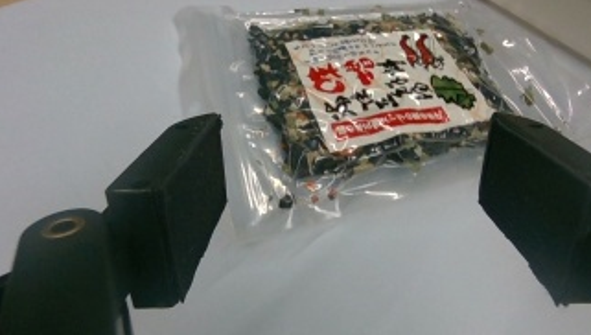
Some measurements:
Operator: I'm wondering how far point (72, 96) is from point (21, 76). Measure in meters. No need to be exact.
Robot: 0.04
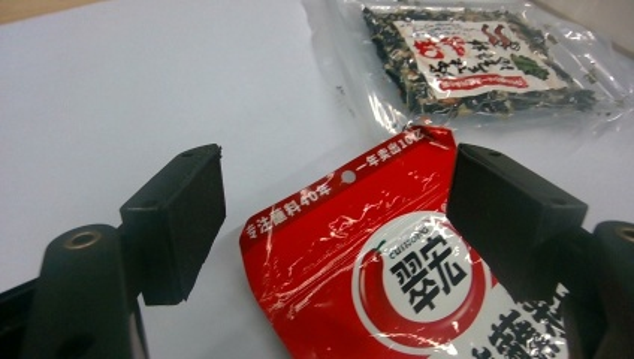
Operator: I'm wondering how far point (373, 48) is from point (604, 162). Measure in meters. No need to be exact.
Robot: 0.20
